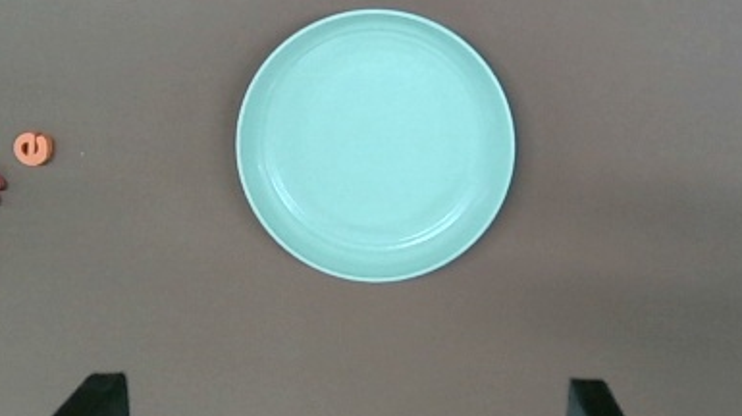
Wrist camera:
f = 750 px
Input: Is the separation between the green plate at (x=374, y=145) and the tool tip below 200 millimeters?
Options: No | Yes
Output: No
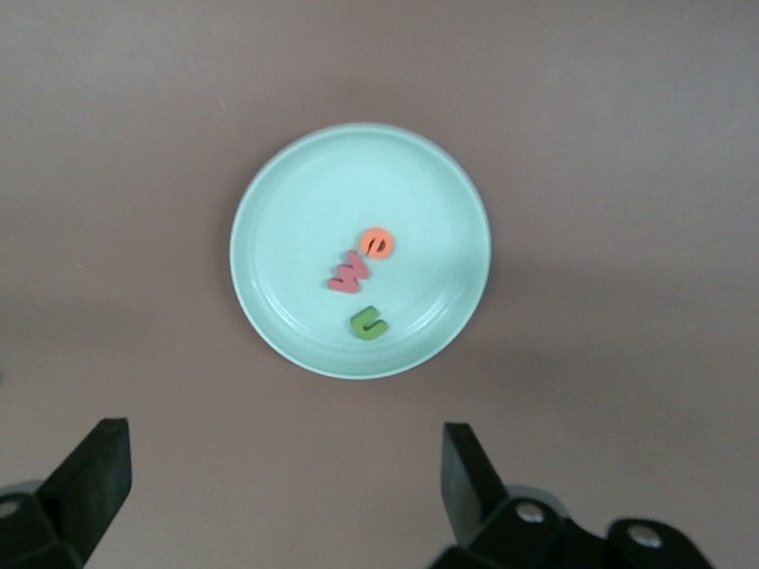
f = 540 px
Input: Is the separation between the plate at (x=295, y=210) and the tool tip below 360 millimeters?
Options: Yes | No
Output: Yes
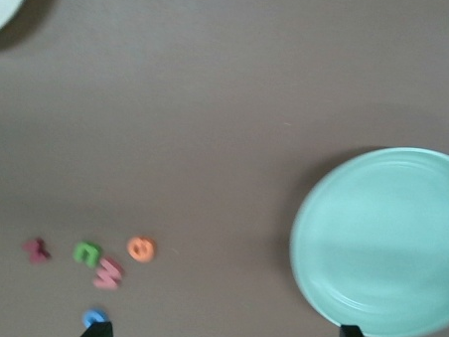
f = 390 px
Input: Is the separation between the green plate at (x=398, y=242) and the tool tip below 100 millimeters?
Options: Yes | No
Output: No
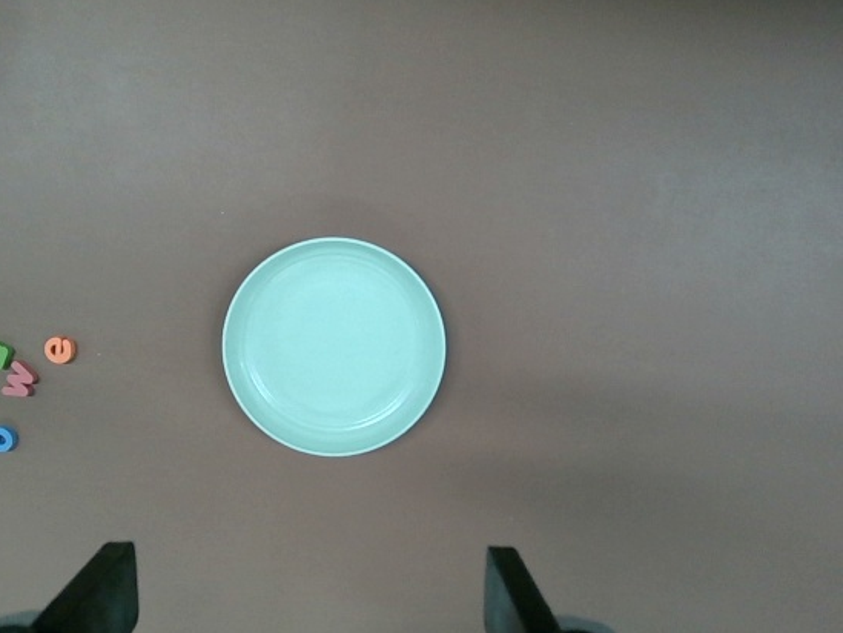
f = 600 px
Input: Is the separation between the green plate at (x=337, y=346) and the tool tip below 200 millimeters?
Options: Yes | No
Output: No
